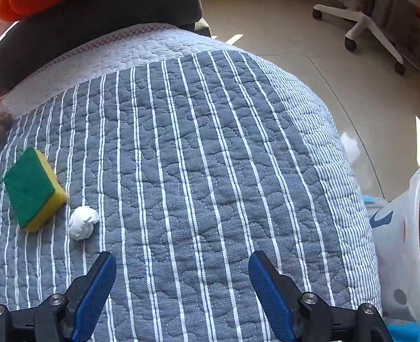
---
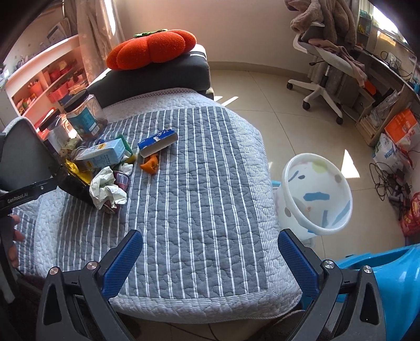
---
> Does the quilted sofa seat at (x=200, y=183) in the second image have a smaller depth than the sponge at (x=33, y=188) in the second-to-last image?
No
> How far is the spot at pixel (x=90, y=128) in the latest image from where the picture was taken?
37.0 cm
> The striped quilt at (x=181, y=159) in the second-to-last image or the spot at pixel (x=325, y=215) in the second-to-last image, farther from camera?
The striped quilt at (x=181, y=159) in the second-to-last image
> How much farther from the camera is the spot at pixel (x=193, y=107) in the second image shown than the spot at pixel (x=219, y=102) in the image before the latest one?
21.6 cm
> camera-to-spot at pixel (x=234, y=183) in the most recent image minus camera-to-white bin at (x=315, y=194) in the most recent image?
-6.0 cm
